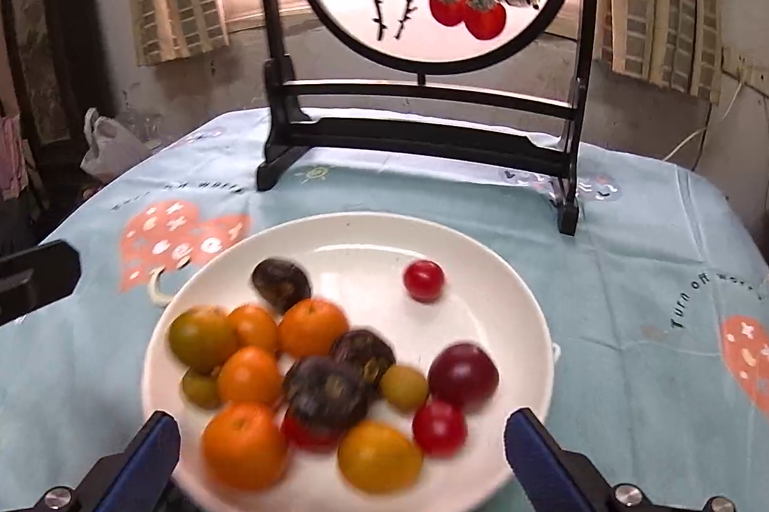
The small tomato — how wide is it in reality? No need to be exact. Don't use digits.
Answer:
three centimetres
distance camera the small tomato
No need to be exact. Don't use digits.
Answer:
twenty-eight centimetres
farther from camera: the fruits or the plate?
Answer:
the plate
